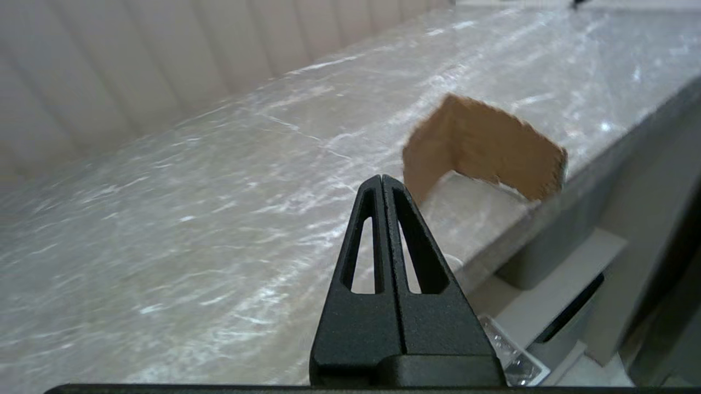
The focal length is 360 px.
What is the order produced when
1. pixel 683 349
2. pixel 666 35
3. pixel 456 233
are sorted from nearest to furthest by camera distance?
pixel 456 233, pixel 666 35, pixel 683 349

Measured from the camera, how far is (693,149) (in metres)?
0.519

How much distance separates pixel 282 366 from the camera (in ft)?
0.648

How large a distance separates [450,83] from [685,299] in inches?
25.05

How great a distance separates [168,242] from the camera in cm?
31.8

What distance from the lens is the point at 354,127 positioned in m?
0.419

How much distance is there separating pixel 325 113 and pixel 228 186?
6.63 inches

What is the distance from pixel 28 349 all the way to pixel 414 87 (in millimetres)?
469

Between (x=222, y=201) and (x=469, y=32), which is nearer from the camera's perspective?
(x=222, y=201)

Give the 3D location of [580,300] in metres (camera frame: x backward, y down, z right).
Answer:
(-0.726, 0.205, 0.475)

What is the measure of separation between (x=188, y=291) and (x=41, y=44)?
392mm

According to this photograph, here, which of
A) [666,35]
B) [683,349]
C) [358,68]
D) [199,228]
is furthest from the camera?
[683,349]

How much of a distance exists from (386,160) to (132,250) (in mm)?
250

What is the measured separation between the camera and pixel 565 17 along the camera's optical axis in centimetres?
57.9

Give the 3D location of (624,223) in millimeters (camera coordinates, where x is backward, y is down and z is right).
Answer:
(-662, 42, 517)

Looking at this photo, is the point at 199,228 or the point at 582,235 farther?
the point at 582,235

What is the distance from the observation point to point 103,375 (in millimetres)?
220

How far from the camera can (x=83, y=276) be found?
306 mm

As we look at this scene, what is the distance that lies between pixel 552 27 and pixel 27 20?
2.319ft

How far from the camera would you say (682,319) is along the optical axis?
67.4cm

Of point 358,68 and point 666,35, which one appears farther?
point 358,68

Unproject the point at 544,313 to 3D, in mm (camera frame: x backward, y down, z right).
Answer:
(-628, 201, 346)

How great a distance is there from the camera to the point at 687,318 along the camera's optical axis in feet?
2.160
